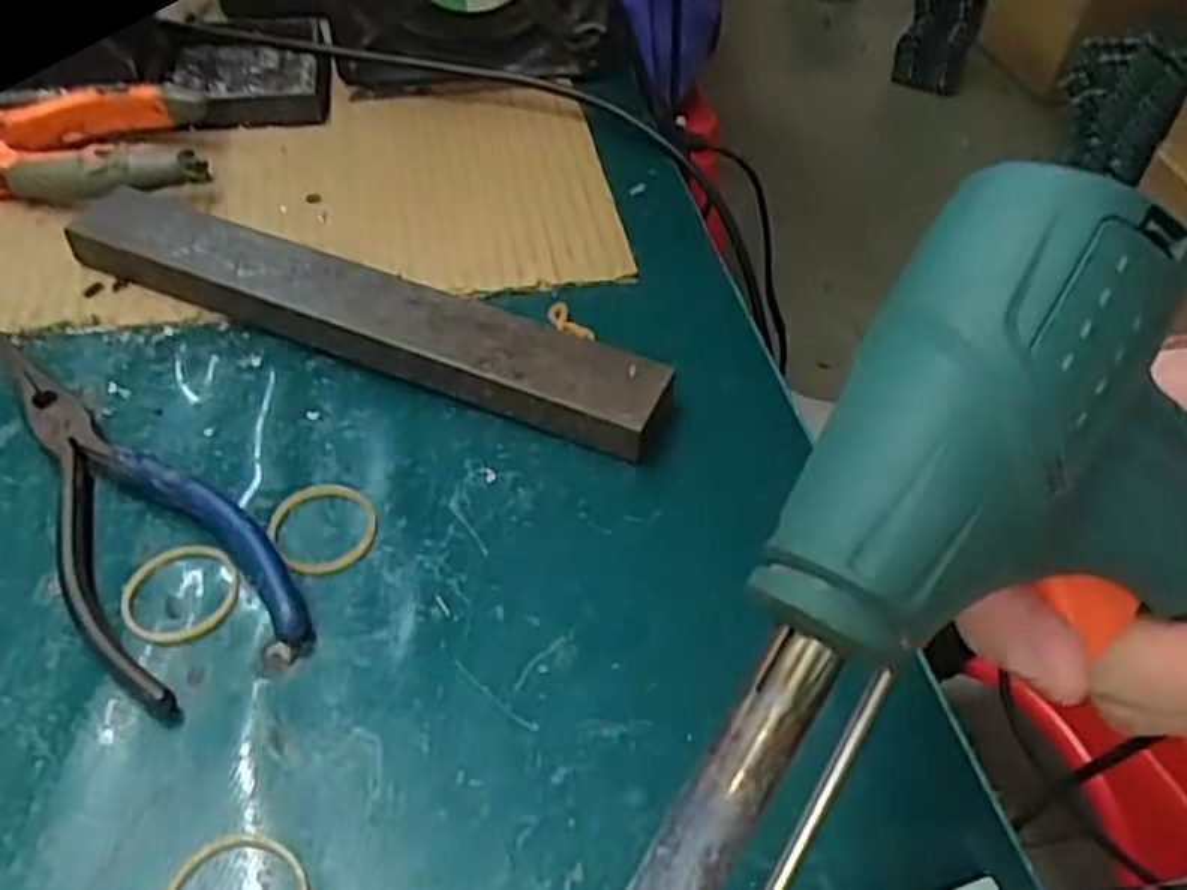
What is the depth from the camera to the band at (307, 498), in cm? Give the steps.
Edges: (266, 529), (377, 529)
Real size across the line of sight ≈ 3.1 cm
Size in the image = 377 - 266 = 111 px
Focal length ≈ 990 px
Distance = focal length × real size / size in the image = 990 × 3.1 / 111 = 27.6 cm
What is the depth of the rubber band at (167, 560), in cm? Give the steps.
Edges: (121, 595), (239, 595)
Real size across the line of sight ≈ 3.1 cm
Size in the image = 239 - 121 = 118 px
Distance = focal length × real size / size in the image = 990 × 3.1 / 118 = 26.0 cm
